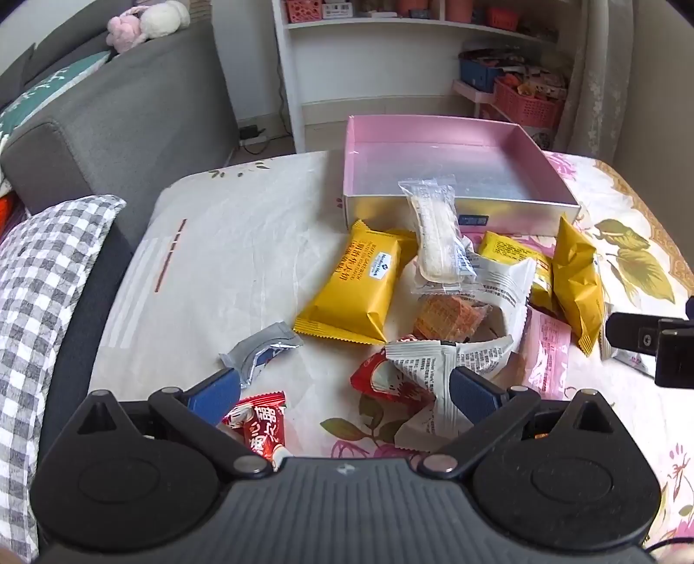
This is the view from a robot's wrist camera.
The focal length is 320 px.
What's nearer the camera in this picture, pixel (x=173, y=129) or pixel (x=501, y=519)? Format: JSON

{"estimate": "pixel (x=501, y=519)"}

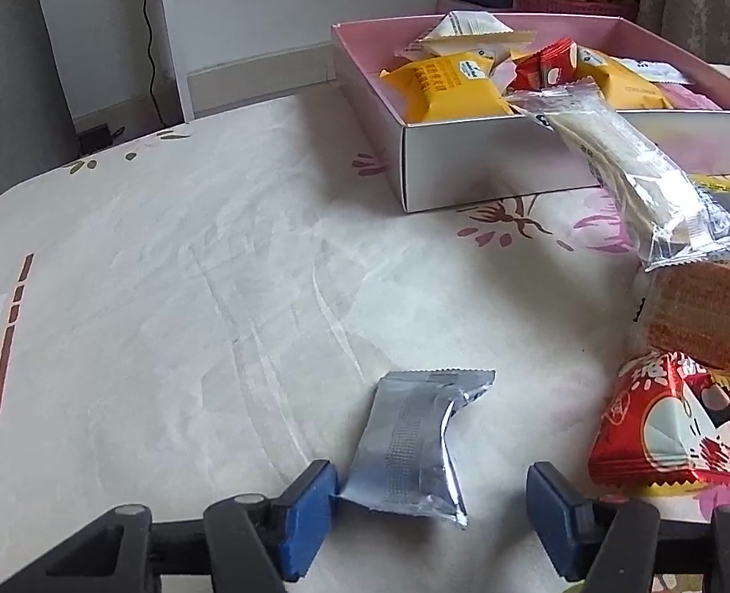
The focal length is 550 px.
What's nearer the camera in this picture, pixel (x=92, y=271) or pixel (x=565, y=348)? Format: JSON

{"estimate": "pixel (x=565, y=348)"}

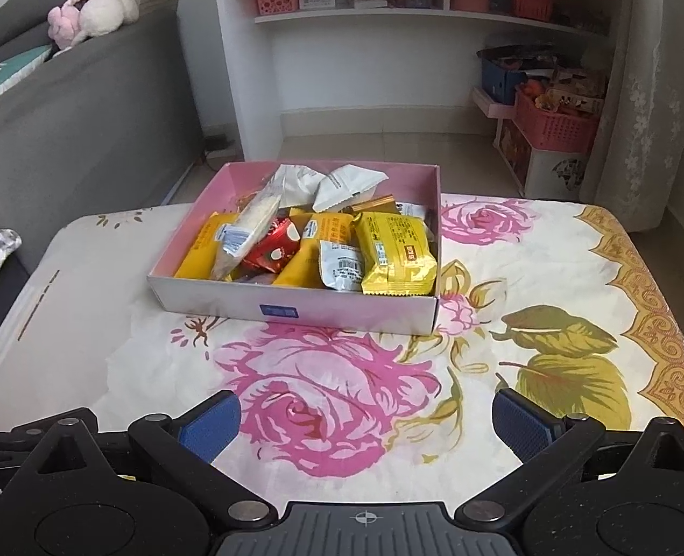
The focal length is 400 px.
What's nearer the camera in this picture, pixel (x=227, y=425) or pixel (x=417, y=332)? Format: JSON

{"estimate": "pixel (x=227, y=425)"}

